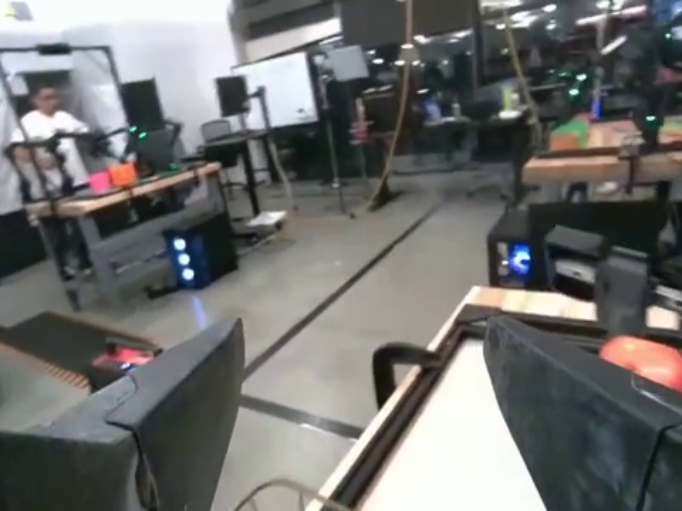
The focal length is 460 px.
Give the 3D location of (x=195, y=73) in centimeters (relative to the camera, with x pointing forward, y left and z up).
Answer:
(510.4, 164.3, 205.2)

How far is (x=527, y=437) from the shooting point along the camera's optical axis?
8.9 cm

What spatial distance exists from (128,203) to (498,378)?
3.709 metres

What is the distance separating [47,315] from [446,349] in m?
3.692

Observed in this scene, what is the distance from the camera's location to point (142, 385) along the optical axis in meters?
0.069

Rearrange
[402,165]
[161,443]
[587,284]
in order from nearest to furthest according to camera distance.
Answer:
[161,443]
[587,284]
[402,165]

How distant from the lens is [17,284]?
433.1 cm

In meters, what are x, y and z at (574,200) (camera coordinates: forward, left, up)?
(1.699, -0.845, 0.198)

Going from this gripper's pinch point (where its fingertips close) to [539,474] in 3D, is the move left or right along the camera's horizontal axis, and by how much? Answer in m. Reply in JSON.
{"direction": "right", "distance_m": 0.031}

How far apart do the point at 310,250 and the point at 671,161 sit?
2.798 metres

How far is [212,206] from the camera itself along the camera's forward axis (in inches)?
153.67

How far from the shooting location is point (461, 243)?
3.623m

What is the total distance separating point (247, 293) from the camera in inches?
131.69

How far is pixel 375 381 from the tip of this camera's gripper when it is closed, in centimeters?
60.1

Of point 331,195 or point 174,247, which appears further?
point 331,195

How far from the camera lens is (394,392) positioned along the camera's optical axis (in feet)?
1.999

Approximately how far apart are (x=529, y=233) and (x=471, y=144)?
310.2 centimetres

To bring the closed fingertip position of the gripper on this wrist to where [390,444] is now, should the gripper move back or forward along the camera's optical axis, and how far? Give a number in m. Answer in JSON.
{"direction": "forward", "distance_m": 0.422}

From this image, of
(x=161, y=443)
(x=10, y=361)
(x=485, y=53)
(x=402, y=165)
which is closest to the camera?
(x=161, y=443)

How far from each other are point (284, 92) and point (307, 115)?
36.4 cm

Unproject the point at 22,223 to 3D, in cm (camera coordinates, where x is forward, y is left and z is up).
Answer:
(436.4, 314.4, 31.5)

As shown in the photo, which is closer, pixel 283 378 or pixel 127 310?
pixel 283 378

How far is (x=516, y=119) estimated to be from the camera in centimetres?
404.5

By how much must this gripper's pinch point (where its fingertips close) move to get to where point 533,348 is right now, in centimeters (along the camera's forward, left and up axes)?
(-2.3, -3.0, 0.3)

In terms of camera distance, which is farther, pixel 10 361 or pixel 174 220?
pixel 174 220

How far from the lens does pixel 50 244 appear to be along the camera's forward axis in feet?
11.080

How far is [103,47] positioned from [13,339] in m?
2.776
